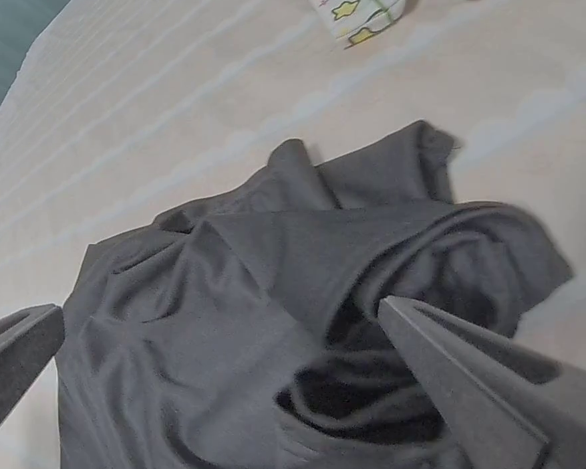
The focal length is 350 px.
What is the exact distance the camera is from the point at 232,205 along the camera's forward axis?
0.706 ft

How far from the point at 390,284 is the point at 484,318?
39mm

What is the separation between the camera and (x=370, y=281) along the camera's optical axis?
0.151m

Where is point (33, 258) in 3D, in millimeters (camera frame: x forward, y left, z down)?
(366, 319, 48)

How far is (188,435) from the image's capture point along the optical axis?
178 millimetres

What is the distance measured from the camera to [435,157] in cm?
15.8

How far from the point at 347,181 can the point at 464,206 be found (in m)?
0.057

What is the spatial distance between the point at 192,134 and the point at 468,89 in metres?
0.208

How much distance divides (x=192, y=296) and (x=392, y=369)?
0.387ft

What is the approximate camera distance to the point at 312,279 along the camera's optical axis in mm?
163

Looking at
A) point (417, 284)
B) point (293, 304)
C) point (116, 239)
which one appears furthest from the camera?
point (116, 239)

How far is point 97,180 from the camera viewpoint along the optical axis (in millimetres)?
337

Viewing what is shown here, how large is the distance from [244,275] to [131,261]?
76 mm

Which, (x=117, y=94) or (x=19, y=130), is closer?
(x=117, y=94)

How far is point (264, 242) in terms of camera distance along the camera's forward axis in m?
0.182

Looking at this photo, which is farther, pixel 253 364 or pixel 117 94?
pixel 117 94

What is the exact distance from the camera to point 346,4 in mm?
219

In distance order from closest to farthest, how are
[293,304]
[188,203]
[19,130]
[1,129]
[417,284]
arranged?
[417,284] → [293,304] → [188,203] → [19,130] → [1,129]

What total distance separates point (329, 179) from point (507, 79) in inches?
4.28

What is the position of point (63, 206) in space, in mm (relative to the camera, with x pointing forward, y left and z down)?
(363, 275, -22)

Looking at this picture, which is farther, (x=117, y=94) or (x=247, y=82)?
(x=117, y=94)

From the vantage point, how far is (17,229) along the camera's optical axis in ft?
1.396

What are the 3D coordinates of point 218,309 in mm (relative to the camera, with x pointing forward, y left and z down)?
(195, 40, 43)
